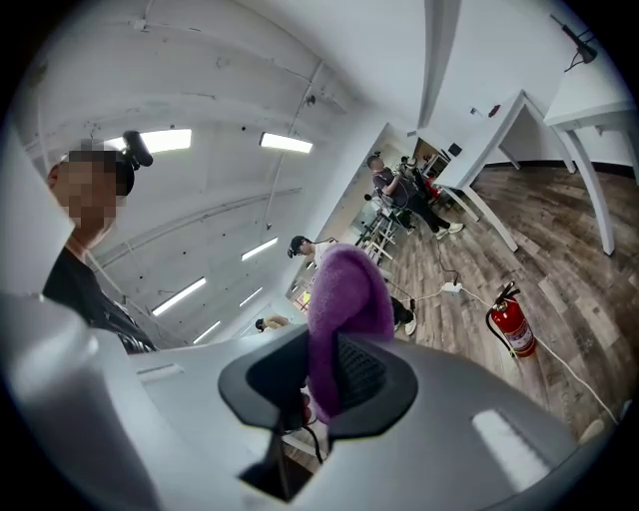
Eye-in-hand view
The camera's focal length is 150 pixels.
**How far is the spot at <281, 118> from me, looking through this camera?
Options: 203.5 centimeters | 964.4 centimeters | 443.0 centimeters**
203.5 centimeters

